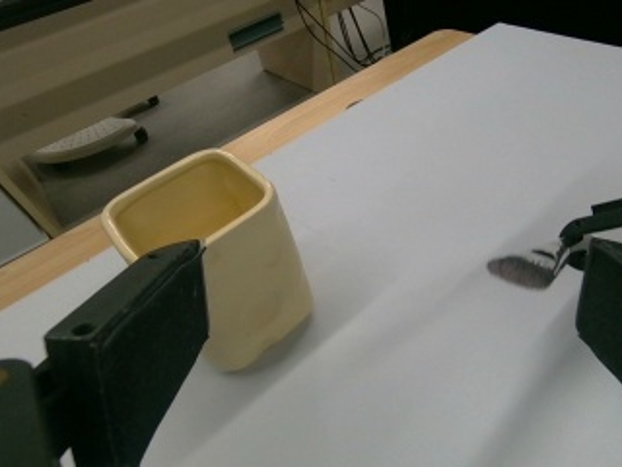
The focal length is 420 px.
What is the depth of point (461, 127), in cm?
42.9
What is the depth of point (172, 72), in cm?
135.6
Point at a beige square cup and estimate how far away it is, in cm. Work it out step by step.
Position in the image: (207, 199)
Opposite edges: (158, 174), (290, 332)
Apparent size = sqrt((290 - 158)**2 + (332 - 174)**2) = 206 px
True size ~ 12.8 cm
Depth = focal length * true size / apparent size = 420 * 12.8 / 206 = 26.1 cm
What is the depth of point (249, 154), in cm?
49.4
